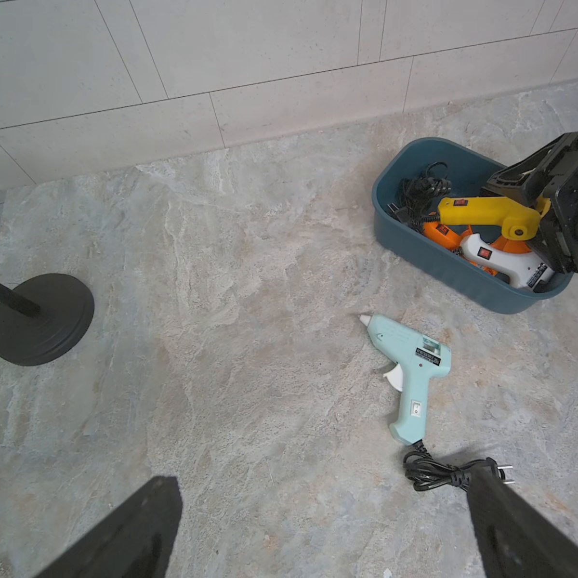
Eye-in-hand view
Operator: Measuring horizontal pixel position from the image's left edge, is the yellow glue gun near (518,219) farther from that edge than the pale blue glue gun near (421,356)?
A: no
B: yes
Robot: B
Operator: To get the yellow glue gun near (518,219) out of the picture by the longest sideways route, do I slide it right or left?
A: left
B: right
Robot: A
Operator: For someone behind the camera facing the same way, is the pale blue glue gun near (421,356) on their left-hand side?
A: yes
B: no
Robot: B
